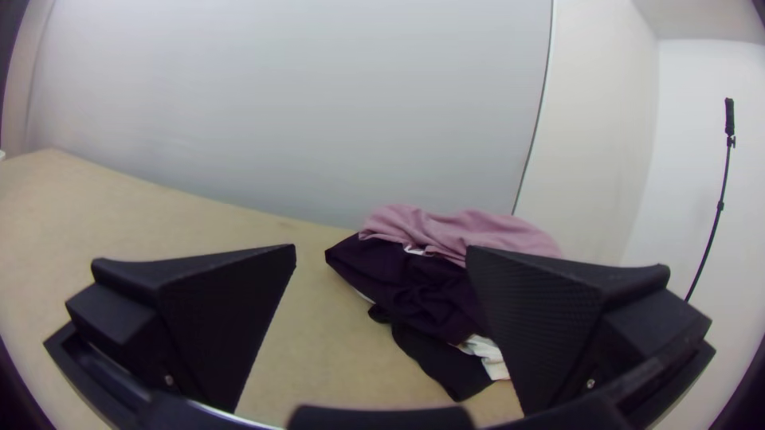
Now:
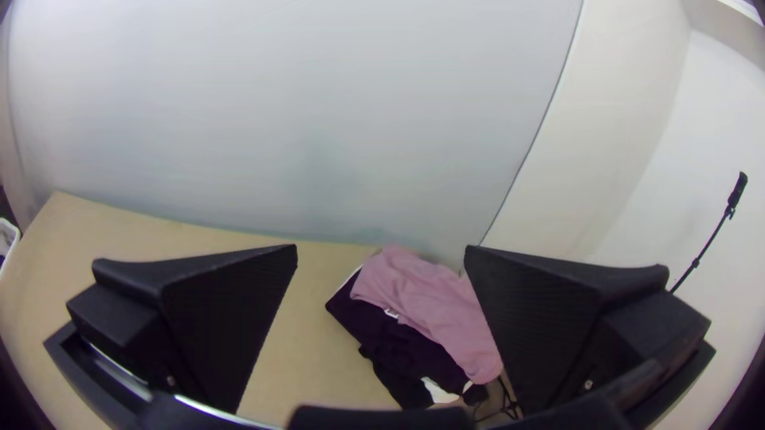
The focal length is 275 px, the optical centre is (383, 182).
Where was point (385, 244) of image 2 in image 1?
hidden
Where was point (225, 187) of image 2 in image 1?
[227, 157]
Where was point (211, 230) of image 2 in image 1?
[200, 198]
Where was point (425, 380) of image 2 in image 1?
[473, 340]
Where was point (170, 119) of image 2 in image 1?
[191, 78]
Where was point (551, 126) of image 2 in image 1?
[547, 121]
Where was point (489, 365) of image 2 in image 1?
hidden
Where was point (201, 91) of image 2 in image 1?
[228, 55]
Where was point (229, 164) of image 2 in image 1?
[237, 130]
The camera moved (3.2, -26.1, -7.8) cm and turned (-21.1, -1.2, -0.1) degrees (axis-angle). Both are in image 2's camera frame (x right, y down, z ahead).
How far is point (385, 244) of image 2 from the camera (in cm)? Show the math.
Match in image 1: hidden, so can't triangulate
Depth by eye: about 77.4 cm
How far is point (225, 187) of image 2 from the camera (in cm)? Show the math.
Match in image 1: (227, 157)
Lens distortion: too large to triangulate
Depth by eye: about 57.0 cm
